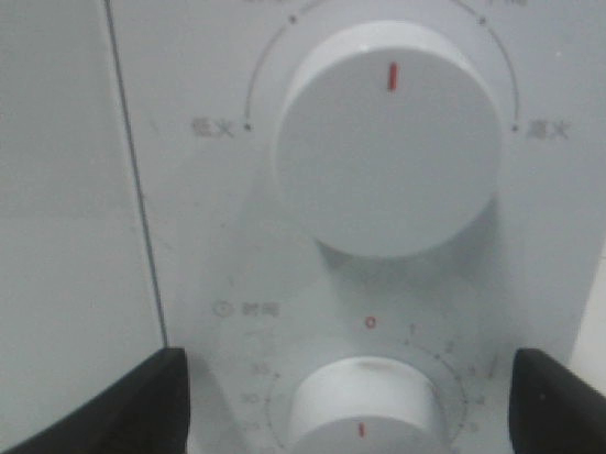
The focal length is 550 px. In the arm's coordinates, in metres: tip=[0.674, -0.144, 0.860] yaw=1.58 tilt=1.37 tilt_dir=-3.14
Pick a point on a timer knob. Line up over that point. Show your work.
Timer knob: pixel (363, 422)
Where the gripper would land: (353, 385)
Gap right in the image ≈ 0.002 m
Gap up in the image ≈ -0.008 m
Image right, in the arm's axes = (cos(yaw), sin(yaw)) = (cos(1.58), sin(1.58)) = (-0.009, 1.000)
Image up, in the arm's axes = (-sin(yaw), cos(yaw)) = (-1.000, -0.009)
Move = gap right × image right + gap up × image up = 0.002 × (-0.009, 1.000) + (-0.008) × (-1.000, -0.009) = (0.008, 0.002) m
New position = tip + move = (0.674, -0.144) + (0.008, 0.002) = (0.682, -0.142) m
Length of the move = √(0.008² + 0.002²) = 0.008 m
Already lined up (within 0.02 m)? 0.008 < 0.02, so yes
